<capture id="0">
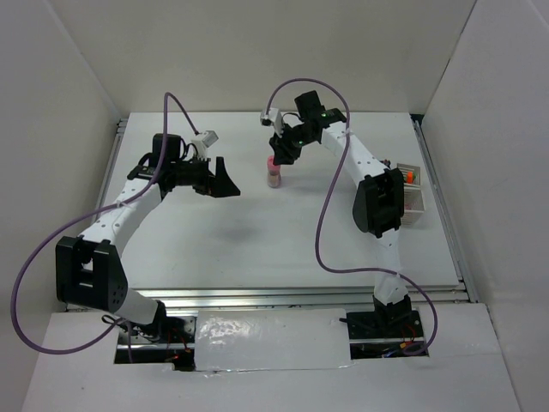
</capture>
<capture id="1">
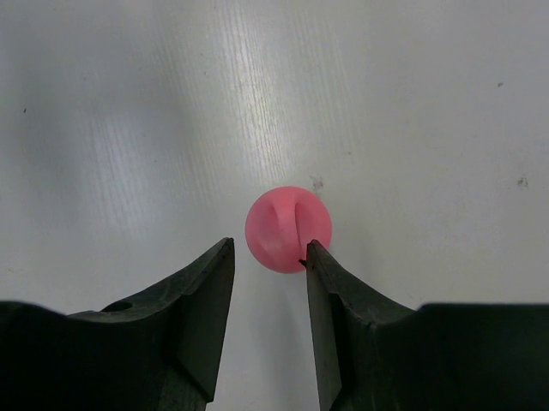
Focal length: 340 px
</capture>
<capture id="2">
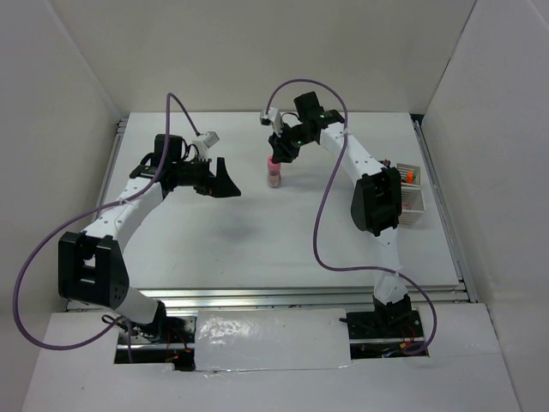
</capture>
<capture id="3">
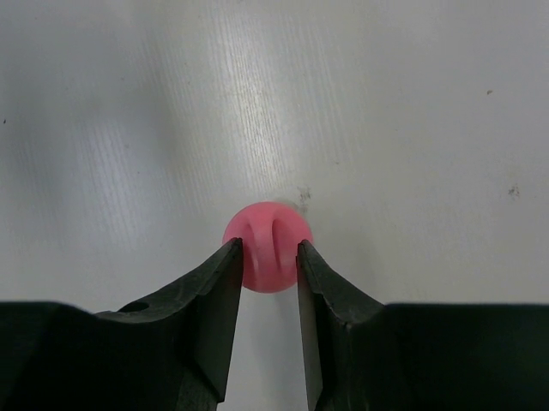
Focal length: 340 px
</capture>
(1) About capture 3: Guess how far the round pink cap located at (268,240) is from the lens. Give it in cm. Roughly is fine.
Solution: About 14 cm.
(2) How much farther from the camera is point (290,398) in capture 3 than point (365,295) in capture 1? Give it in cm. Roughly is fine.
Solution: 19 cm.
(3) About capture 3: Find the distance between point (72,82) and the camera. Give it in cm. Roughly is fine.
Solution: About 28 cm.
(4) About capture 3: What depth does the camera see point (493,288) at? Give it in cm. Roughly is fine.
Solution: About 27 cm.
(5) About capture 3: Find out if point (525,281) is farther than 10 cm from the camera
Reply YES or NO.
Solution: YES.
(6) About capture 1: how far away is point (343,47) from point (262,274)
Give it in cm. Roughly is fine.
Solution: About 20 cm.
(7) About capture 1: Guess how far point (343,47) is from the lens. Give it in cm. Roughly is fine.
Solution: About 27 cm.
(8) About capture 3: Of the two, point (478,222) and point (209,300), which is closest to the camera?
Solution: Point (209,300).
